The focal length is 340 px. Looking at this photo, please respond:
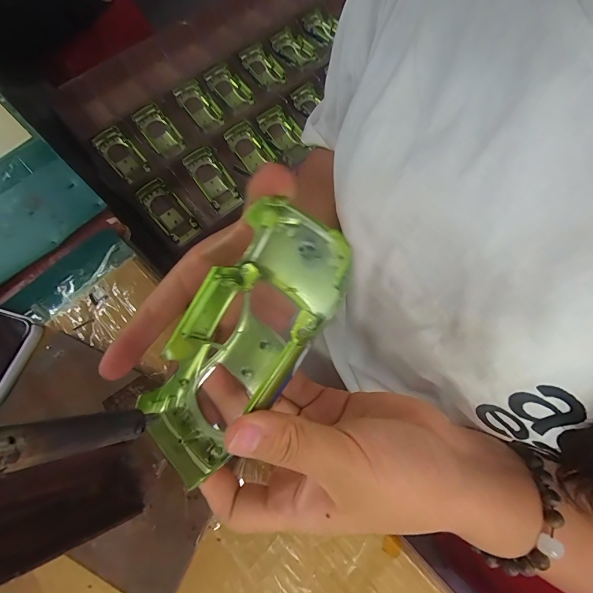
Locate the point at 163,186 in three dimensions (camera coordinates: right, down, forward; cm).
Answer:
(-21.7, -17.9, 54.9)

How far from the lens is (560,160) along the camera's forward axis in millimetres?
141

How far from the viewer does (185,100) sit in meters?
0.62

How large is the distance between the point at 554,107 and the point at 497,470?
0.17m

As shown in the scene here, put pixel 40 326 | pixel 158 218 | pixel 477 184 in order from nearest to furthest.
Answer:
pixel 477 184, pixel 40 326, pixel 158 218

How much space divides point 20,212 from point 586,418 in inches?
15.80

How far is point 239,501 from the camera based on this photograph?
162 mm

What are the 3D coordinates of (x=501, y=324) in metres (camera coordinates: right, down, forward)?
(0.100, 0.014, 0.164)

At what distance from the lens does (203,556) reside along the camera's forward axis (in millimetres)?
191

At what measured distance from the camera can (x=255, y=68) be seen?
658mm

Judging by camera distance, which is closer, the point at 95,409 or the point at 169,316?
the point at 169,316

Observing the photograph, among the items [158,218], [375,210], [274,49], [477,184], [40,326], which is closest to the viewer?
[477,184]

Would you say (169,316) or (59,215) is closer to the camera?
(169,316)

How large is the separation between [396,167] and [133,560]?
26.3 cm

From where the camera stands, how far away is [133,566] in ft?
0.59

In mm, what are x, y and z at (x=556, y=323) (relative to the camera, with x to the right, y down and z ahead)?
(114, 12, 147)

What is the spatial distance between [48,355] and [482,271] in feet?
0.90

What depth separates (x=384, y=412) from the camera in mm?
176

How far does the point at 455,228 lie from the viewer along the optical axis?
7.07 inches

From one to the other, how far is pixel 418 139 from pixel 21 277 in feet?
0.97

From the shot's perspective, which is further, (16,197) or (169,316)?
(16,197)

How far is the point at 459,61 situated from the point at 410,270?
108 mm

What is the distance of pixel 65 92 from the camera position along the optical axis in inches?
25.07
